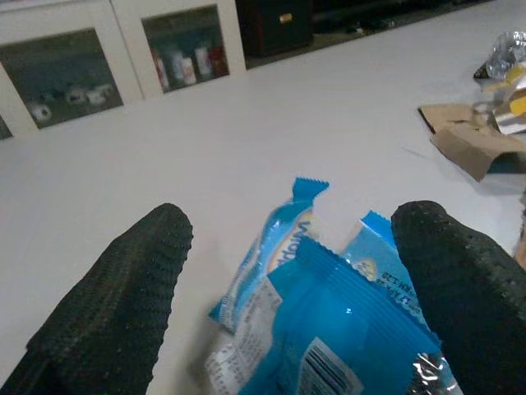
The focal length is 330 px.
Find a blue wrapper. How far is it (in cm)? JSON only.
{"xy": [274, 247], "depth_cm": 16.3}
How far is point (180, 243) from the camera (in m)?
0.095
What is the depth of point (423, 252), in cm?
8.4
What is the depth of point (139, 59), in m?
0.919
